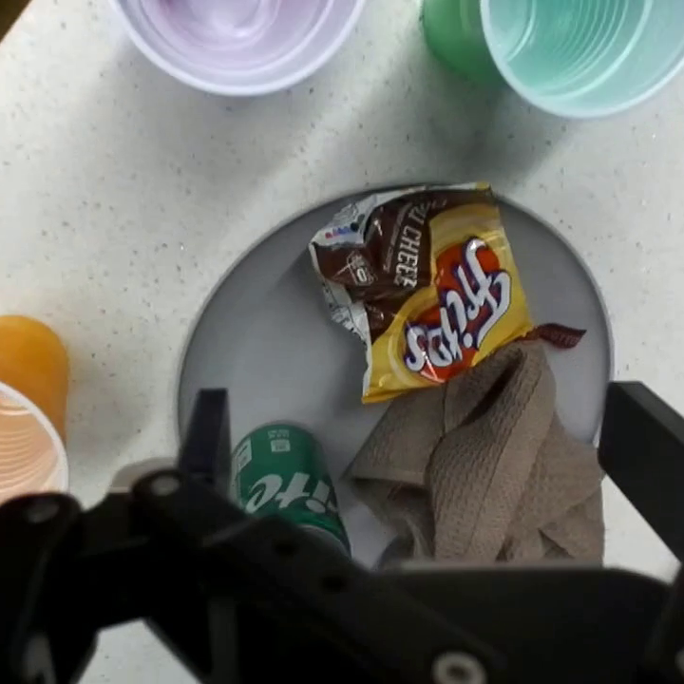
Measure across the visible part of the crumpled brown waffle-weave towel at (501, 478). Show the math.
Actual size ≈ 12.9 cm
Opposite edges: (393, 530), (581, 441)
Size in pixels = sqrt((581 - 393)^2 + (530 - 441)^2) = 208 px
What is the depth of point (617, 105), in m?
0.265
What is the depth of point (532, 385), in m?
0.376
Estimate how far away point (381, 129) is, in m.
0.367
